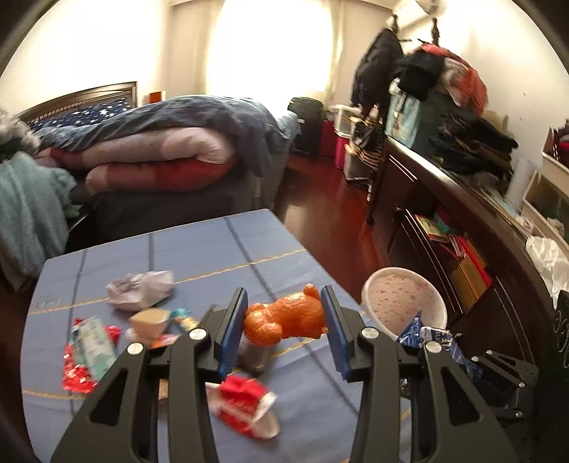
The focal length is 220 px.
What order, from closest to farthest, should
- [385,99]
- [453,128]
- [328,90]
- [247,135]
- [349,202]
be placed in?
1. [247,135]
2. [453,128]
3. [385,99]
4. [349,202]
5. [328,90]

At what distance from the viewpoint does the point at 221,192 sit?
0.527 meters

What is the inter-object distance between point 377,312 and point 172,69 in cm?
367.1

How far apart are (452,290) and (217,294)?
26.24 inches

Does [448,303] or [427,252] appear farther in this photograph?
[427,252]

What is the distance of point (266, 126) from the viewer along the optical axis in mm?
608

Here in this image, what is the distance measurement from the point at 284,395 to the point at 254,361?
0.170ft

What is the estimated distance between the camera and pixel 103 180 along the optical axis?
49.0 centimetres

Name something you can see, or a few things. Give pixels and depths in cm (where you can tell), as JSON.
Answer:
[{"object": "red-green wrapper", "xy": [88, 349]}, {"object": "dark cabinet", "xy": [463, 250]}, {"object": "blue-clothed table", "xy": [213, 250], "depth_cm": 36.7}]

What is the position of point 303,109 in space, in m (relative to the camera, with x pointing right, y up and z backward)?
(0.214, 1.532, -2.305)

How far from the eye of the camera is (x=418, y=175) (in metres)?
0.811

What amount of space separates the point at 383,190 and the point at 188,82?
2.986m

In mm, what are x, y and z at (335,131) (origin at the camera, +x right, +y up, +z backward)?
(573, 1203, -2247)

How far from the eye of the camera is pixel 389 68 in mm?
998

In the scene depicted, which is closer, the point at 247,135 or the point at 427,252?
the point at 247,135

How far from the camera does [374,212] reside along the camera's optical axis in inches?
54.46

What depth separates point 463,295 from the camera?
0.507 meters

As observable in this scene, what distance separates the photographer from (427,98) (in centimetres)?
66.8
